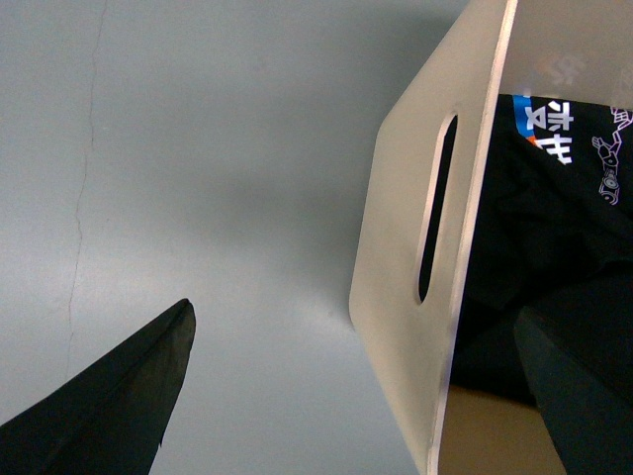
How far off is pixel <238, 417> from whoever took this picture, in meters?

0.348 m

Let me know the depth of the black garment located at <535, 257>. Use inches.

12.2 in

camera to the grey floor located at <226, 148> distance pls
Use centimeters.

34.6 cm

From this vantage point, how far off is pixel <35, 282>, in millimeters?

331 mm

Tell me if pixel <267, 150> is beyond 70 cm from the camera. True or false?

false

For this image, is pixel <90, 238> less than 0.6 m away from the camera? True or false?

true

